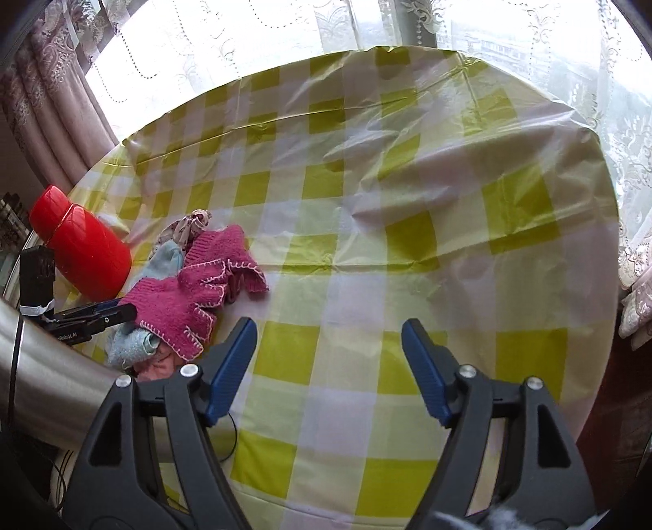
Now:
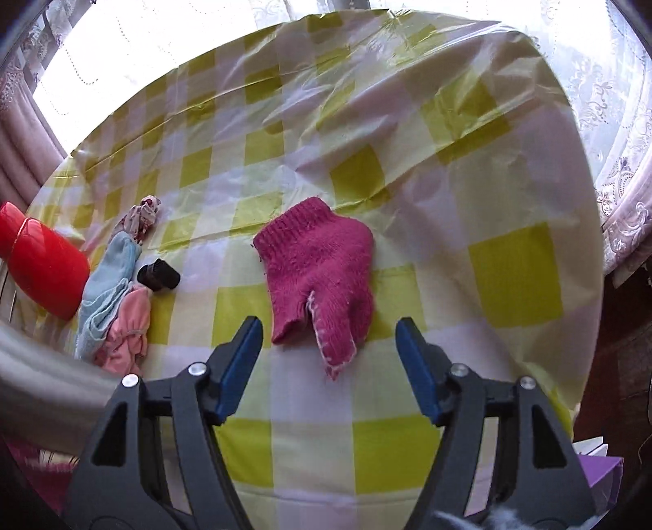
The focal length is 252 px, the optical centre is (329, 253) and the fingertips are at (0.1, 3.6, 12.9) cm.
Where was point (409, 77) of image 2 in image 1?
[477, 153]
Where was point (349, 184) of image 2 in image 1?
[402, 243]
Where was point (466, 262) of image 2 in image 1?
[492, 344]
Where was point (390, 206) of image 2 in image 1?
[437, 275]
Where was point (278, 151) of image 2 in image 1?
[336, 192]
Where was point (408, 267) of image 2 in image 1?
[442, 334]
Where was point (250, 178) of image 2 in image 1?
[306, 214]
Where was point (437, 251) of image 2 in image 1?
[470, 327]
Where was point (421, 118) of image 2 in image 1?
[480, 199]
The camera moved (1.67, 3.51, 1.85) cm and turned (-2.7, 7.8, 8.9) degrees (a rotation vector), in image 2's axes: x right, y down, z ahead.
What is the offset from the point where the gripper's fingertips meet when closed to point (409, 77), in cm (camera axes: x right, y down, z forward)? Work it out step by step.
Match in image 1: (477, 153)
Lens distortion: too large to triangulate
Depth ≈ 15.5 cm
Right of the camera ≈ 6.3 cm
Down from the camera ≈ -13.9 cm
From the fingertips = (right, down, depth) − fingertips = (6.3, -13.9, 15.5) − (0.1, 3.6, 12.9) = (6.2, -17.5, 2.6) cm
Would closing now pinch that exact spot? no
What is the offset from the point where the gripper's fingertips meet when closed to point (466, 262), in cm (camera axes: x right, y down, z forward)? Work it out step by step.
Match in image 1: (492, 344)
Lens distortion: too large to triangulate
Depth ≈ 14.5 cm
Right of the camera ≈ 8.8 cm
Down from the camera ≈ 0.6 cm
From the fingertips = (right, down, depth) − fingertips = (8.8, 0.6, 14.5) − (0.1, 3.6, 12.9) = (8.7, -3.0, 1.6) cm
Would closing now pinch that exact spot? no
